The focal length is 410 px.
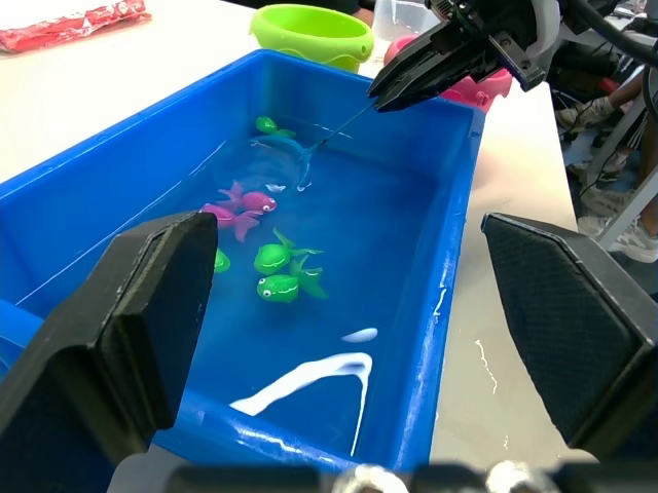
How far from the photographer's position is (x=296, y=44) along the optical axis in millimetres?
318

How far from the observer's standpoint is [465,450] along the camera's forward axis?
0.172 m

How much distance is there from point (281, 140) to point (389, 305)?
17.9 centimetres

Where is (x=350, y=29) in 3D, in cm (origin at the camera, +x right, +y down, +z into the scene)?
(2.1, -20.2, 37.4)

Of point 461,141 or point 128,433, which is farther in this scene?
point 461,141

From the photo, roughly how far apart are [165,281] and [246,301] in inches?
5.74

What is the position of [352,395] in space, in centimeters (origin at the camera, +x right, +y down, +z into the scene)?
(1.1, 6.7, 17.9)

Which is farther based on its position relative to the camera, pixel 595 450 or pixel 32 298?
pixel 32 298

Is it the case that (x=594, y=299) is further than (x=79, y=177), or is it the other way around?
(x=79, y=177)

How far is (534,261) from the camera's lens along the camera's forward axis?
0.077m

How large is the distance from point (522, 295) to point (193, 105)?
232mm

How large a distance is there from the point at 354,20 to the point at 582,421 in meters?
0.383

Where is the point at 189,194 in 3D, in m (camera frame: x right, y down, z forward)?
(-0.091, -0.033, 0.265)

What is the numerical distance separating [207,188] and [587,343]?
0.251 metres

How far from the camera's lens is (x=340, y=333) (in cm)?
20.1

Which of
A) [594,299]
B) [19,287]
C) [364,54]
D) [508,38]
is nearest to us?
[594,299]

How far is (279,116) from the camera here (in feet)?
1.111

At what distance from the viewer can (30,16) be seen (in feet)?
1.562

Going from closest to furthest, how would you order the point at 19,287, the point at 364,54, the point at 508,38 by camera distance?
the point at 19,287
the point at 508,38
the point at 364,54

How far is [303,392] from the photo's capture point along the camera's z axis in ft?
0.582

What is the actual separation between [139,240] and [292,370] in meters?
0.129

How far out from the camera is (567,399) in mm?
68

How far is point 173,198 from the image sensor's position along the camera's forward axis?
0.255m
